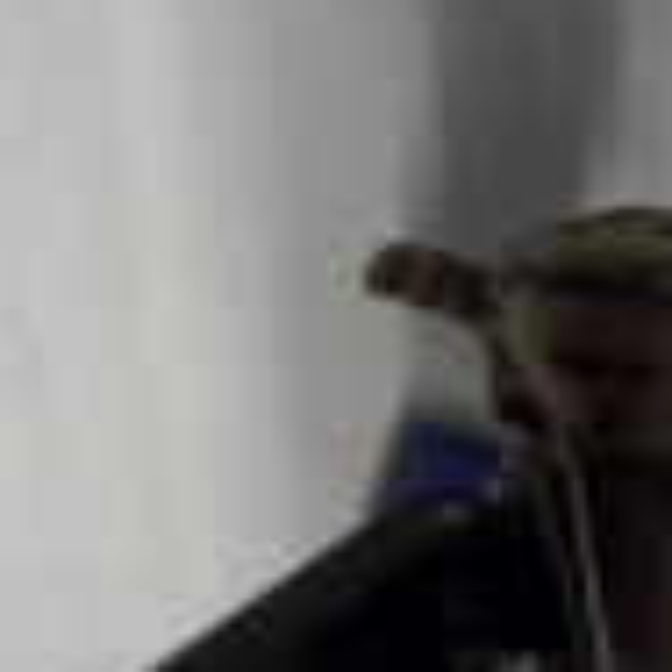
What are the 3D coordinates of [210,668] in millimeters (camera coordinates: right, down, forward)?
(-12, 33, 89)

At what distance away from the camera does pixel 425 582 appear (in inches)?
4.10

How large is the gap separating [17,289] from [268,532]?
0.415 feet

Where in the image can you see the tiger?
(654, 332)

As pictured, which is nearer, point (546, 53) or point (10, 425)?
point (546, 53)

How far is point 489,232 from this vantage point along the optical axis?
289 millimetres

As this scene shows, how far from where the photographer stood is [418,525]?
0.355ft

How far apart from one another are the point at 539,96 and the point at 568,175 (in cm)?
2.8

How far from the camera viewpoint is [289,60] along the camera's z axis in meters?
0.277

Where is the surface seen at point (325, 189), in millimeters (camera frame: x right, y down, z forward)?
(-3, -49, 291)

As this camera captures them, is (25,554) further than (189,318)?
Yes

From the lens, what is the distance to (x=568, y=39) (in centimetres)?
26.5

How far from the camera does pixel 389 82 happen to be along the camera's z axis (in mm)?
276

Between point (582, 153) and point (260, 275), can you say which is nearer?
point (582, 153)

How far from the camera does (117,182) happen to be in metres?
0.298

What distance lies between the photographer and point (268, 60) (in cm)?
27.8

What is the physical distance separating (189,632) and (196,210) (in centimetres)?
17.3

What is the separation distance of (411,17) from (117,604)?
0.250 meters
